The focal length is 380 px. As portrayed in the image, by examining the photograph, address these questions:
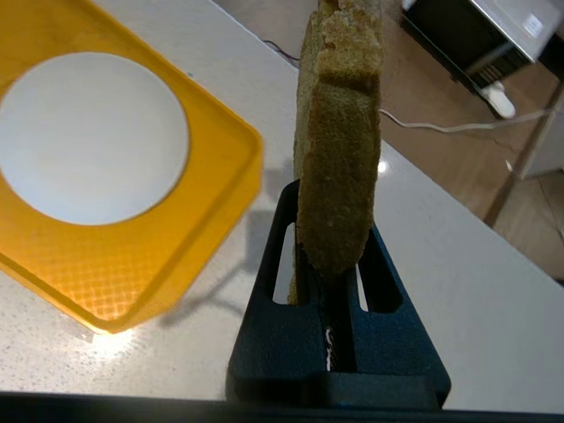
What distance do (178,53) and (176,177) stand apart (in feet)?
0.56

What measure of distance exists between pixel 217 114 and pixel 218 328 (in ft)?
0.88

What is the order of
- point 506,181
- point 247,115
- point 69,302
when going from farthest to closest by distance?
point 506,181
point 247,115
point 69,302

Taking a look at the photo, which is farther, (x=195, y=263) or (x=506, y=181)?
(x=506, y=181)

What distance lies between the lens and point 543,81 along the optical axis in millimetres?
1840

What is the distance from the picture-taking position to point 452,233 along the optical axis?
556 millimetres

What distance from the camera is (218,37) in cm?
51.5

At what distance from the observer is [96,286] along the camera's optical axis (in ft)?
1.42

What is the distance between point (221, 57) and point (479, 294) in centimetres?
49.8

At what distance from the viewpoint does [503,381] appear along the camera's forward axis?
1.778ft

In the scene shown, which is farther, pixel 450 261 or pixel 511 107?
pixel 511 107

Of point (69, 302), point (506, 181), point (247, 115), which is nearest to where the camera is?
point (69, 302)

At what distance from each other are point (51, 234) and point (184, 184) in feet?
0.52

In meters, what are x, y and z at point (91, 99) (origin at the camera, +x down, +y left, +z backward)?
(-0.133, 0.226, -0.449)

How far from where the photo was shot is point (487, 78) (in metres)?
1.65

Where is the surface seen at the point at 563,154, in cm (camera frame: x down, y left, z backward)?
(-22.0, -109.2, -145.5)

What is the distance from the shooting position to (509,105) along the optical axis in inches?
68.19

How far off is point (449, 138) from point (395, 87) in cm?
32.3

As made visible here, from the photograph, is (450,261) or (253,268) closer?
(253,268)

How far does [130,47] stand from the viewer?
482mm

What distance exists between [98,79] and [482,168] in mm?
1620

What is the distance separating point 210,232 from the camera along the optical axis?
1.460ft

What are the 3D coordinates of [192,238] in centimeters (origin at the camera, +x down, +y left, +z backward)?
(3.2, 10.6, -45.1)
